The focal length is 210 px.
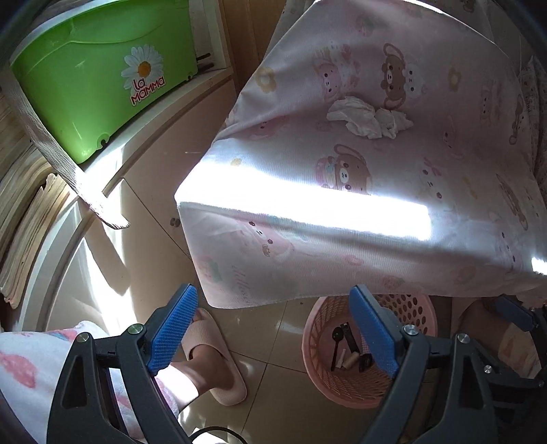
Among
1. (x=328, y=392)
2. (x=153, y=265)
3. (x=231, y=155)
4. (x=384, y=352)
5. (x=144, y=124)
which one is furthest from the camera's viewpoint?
(x=153, y=265)

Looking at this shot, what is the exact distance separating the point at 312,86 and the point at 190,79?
1.295 feet

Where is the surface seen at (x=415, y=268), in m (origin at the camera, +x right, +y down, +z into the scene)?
(0.121, 0.034, 0.145)

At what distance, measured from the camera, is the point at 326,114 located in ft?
0.780

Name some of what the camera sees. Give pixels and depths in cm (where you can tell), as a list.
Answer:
- pink cartoon tablecloth (392,177): 17.3 cm
- pink perforated basket (322,372)

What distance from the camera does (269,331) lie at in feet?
1.635

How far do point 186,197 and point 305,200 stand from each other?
10.8 centimetres

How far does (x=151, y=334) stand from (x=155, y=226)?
13.69 inches

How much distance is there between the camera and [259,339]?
0.488 m

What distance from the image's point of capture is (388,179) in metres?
0.172

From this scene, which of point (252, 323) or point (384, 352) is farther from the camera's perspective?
point (252, 323)

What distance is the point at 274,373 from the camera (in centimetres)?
43.3

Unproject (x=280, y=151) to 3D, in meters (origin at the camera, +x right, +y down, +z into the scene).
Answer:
(0.009, -0.079, 0.208)

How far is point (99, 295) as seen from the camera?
0.783ft

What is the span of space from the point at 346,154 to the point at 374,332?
17.3 cm

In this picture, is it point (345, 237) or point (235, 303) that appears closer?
point (345, 237)

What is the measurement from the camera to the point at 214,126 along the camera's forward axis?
0.473m

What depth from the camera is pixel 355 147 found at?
20.3 centimetres
